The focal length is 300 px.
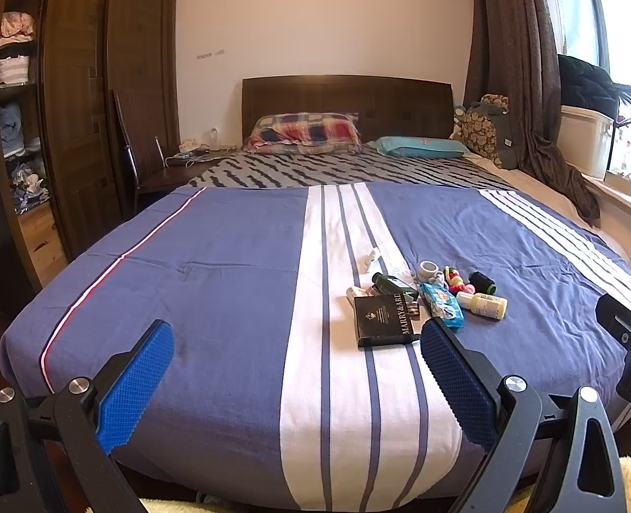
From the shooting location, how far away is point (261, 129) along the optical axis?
1.62 metres

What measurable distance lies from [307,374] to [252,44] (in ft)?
7.04

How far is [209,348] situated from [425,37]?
7.373ft

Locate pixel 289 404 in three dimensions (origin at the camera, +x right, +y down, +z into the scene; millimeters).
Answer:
(-26, 160, 299)

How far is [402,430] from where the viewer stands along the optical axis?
0.27 metres

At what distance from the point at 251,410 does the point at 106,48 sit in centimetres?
179.1

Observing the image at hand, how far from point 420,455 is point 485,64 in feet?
7.49

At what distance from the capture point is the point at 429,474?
0.913 feet

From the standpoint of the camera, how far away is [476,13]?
4.504 ft

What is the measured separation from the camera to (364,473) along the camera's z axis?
27.5cm

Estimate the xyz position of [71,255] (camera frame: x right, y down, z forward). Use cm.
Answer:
(-118.2, 1.6, 112.2)

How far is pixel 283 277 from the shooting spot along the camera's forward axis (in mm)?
519

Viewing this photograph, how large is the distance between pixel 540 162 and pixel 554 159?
0.09m

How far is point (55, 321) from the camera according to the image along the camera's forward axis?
36.5 cm

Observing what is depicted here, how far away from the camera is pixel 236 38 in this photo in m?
1.67

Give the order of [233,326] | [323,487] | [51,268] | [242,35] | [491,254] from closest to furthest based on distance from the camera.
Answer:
[323,487] < [233,326] < [491,254] < [51,268] < [242,35]

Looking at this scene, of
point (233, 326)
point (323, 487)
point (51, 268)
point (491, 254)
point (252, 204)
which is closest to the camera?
point (323, 487)

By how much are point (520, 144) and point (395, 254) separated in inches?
53.68

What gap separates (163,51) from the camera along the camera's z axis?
1.61 meters

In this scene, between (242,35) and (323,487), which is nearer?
(323,487)

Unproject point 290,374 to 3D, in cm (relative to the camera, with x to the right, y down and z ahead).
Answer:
(-2.7, 13.7, 33.3)

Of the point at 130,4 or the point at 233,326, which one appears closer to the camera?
the point at 233,326

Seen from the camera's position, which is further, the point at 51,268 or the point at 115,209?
the point at 115,209
